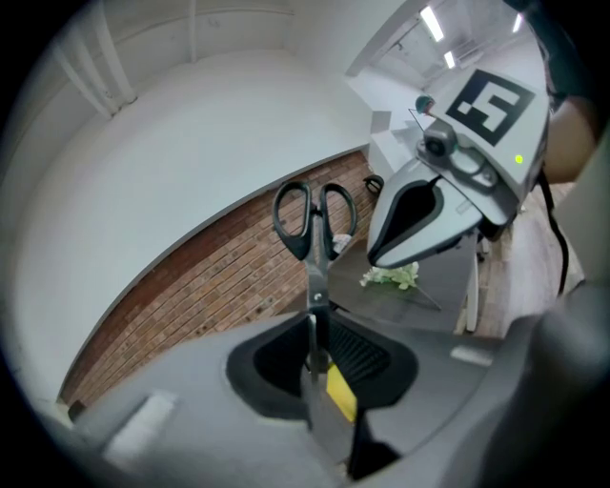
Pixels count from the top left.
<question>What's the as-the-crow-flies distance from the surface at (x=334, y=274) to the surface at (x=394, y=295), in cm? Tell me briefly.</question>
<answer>45.3cm or so.</answer>
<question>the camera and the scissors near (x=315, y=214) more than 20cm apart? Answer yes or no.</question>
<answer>No.</answer>
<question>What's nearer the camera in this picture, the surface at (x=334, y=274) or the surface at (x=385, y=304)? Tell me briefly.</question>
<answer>The surface at (x=385, y=304) is closer.</answer>
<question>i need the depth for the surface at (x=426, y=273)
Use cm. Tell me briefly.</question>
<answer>It's 43.4cm away.</answer>
